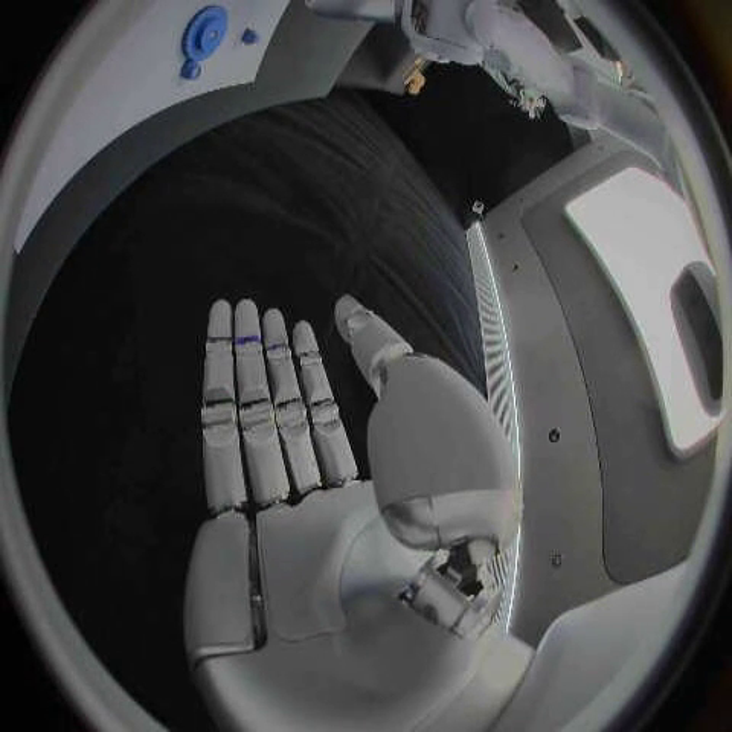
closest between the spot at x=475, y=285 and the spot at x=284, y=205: the spot at x=284, y=205
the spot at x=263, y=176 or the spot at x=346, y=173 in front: the spot at x=263, y=176
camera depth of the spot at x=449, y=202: 2.053 metres
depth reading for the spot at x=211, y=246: 0.515 metres
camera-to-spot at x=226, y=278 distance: 0.533 metres
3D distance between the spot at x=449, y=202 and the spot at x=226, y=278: 2.520 metres
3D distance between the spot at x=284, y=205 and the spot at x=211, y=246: 0.336 metres
